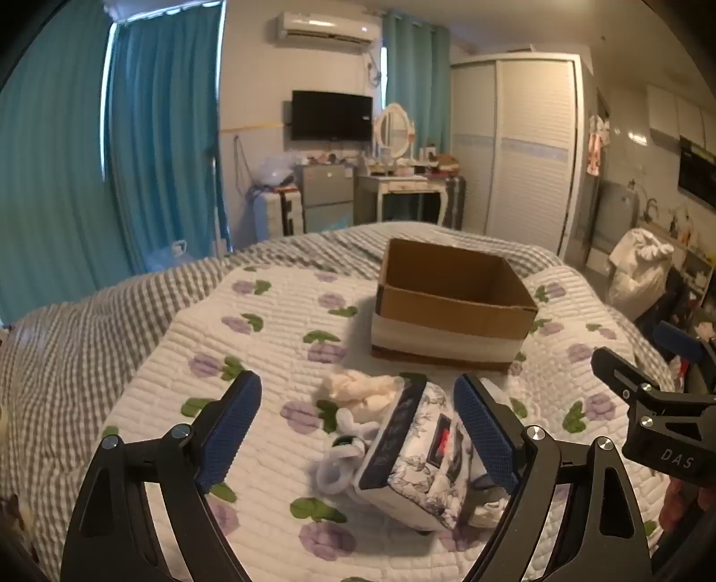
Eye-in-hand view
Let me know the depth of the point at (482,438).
The distance from the camera to the point at (482,438) comes out to 7.9 centimetres.
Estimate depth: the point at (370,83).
Along the camera's viewing axis, the point at (370,83) is 185.2 centimetres out.
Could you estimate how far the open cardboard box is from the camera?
The open cardboard box appears at a camera distance of 30.7 centimetres.
